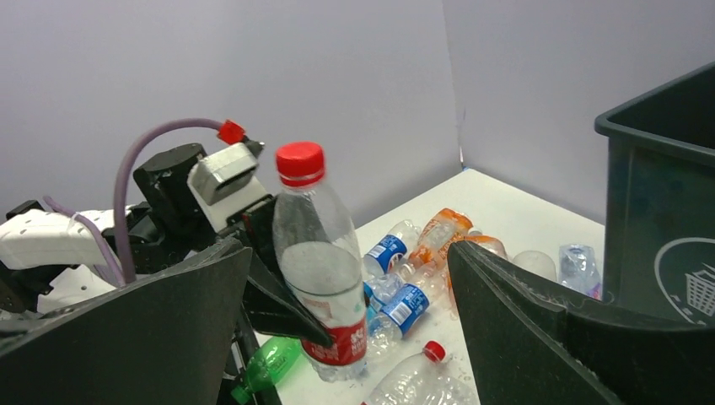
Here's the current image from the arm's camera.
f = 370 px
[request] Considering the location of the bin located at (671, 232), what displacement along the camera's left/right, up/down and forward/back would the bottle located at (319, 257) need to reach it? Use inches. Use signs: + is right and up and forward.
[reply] 14.0, 0.2, 5.0
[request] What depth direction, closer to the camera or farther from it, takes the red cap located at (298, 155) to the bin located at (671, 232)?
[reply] farther
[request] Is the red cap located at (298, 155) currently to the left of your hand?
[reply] Yes.
